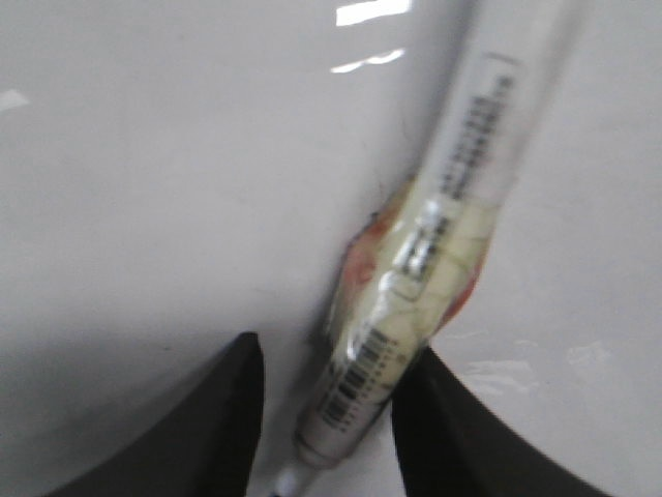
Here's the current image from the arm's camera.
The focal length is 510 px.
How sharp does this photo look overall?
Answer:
The photo is quite blurry, with little fine detail visible.
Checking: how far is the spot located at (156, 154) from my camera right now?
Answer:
Approx. 9.3 cm
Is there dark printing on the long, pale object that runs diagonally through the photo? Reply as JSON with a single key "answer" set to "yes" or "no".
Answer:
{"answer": "yes"}
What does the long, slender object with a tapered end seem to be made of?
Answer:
It seems to be made of plastic.
